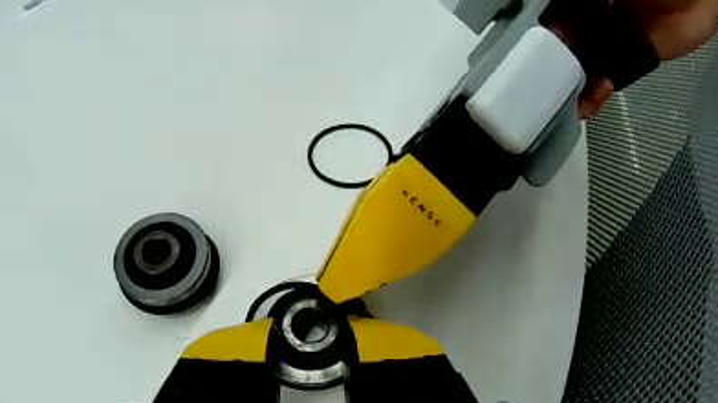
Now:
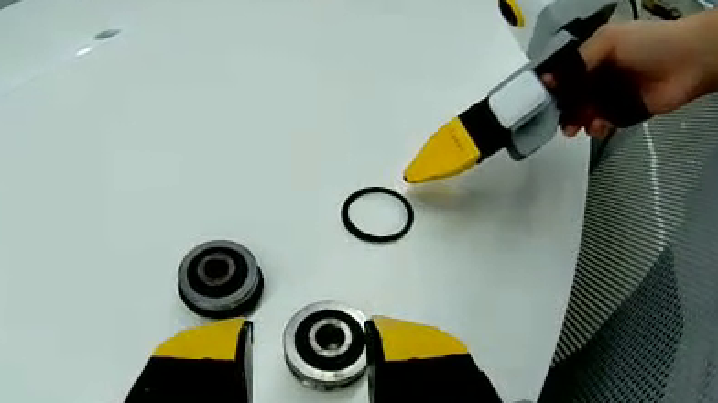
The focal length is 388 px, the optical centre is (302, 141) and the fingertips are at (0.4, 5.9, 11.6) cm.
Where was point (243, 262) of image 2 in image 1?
[189, 239]
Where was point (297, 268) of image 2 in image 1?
[260, 237]
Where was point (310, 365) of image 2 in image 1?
[287, 363]
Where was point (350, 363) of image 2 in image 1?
[333, 361]
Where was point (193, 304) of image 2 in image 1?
[135, 300]
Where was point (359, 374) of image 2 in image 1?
[339, 375]
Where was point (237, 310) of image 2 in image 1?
[189, 301]
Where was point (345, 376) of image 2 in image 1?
[327, 376]
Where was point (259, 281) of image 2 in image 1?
[212, 260]
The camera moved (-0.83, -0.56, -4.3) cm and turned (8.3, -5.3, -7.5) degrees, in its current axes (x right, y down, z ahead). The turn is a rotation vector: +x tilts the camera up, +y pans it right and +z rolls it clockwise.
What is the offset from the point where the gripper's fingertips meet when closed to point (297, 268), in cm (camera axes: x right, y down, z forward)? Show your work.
Match in image 1: (260, 237)
Lens distortion: too large to triangulate
Depth ≈ 20.9 cm
Right of the camera ≈ -0.3 cm
Down from the camera ≈ 7.1 cm
Offset = (right, down, depth) − fingertips = (-0.3, 7.1, 20.9) − (0.4, 5.9, 11.6) = (-0.7, 1.2, 9.3) cm
Would closing now pinch that exact spot? no
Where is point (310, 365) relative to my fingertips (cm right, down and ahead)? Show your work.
Match in image 1: (287, 363)
Lens distortion: large, but it mostly cancels out here
Corrected for the turn = (287, 363) rotated by (-8.3, 5.3, 7.5) degrees = (288, 442)
Shift in y = 442 − 365 = 77 px
Pixels from centre = 442 − 141 = 301 px
Depth = (focal length × move down − pixels from centre × move ahead) / shift = (388 × (-0.56) − 301 × (-4.3)) / 77 = (-217.28 − (-1294.3)) / 77 = 1077.02 / 77 = 14.0 cm
Right of the camera ≈ 0.3 cm
Down from the camera ≈ 9.2 cm
Offset = (right, down, depth) − fingertips = (0.3, 9.2, 14.0) − (0.4, 5.9, 11.6) = (-0.1, 3.3, 2.4) cm
Would closing now pinch that exact spot? no
